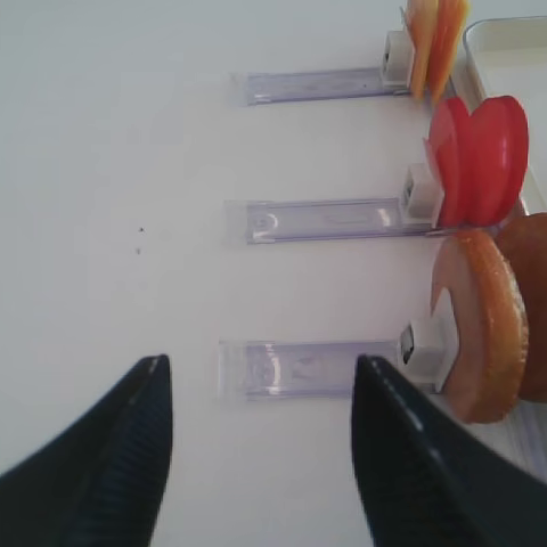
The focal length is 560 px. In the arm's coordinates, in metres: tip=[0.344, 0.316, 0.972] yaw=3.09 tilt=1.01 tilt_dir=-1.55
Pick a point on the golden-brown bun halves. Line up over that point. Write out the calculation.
Golden-brown bun halves: pixel (523, 326)
Going straight down, the gripper lands at: (301, 539)
Offset right in the image ≈ 0.101 m
Offset up in the image ≈ 0.063 m
Image right, in the arm's axes = (cos(yaw), sin(yaw)) = (cos(3.09), sin(3.09)) = (-0.999, 0.052)
Image up, in the arm's axes = (-sin(yaw), cos(yaw)) = (-0.052, -0.999)
Move = offset right × image right + offset up × image up = 0.101 × (-0.999, 0.052) + 0.063 × (-0.052, -0.999) = (-0.104, -0.058) m
New position = tip + move = (0.344, 0.316) + (-0.104, -0.058) = (0.240, 0.258) m
Distance to move = √((-0.104)² + (-0.058)²) = 0.119 m
Already lined up (within 0.02 m)? 0.119 ≥ 0.02, so no
